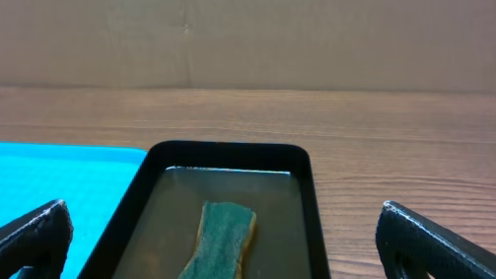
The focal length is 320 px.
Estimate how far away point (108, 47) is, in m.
0.64
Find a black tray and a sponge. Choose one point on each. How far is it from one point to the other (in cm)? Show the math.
Black tray: at (254, 174), depth ≈ 39.0 cm
Sponge: at (228, 220), depth ≈ 28.7 cm
Offset in the image plane ≈ 3.8 cm
Depth offset = 39.0 - 28.7 = 10.3 cm
Distance = √(offset in the image plane² + depth offset²) = √(3.8² + 10.3²) = 11.0 cm
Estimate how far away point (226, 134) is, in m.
0.49
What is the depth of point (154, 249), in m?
0.30
